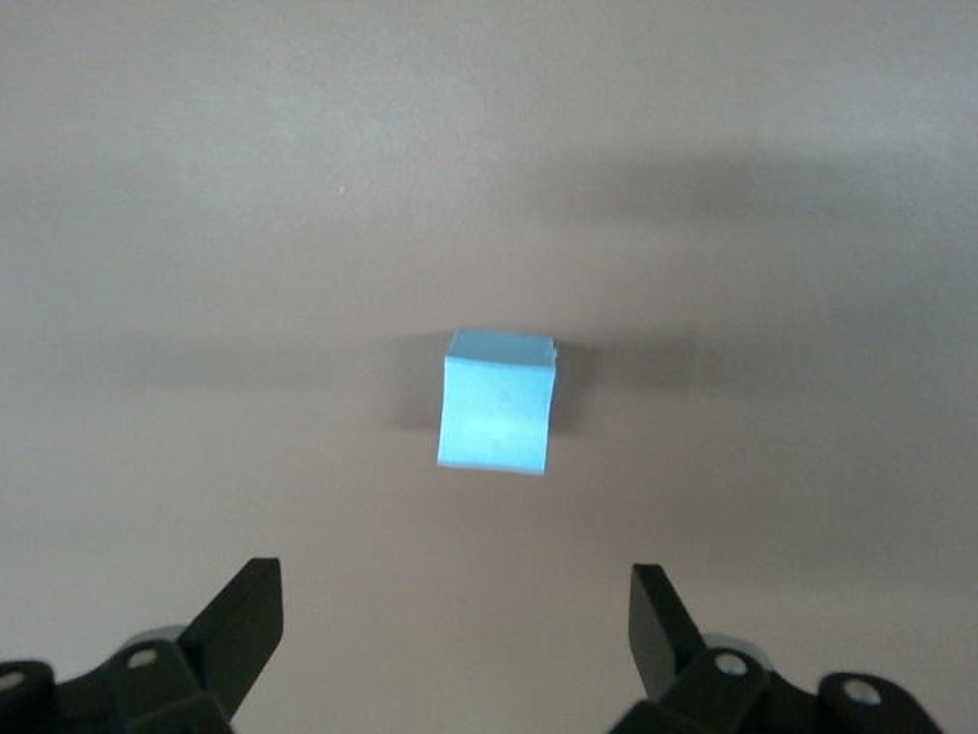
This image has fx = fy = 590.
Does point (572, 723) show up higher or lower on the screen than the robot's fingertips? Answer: lower
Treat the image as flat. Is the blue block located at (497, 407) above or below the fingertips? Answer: above
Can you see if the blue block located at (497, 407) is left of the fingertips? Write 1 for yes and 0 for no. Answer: 0
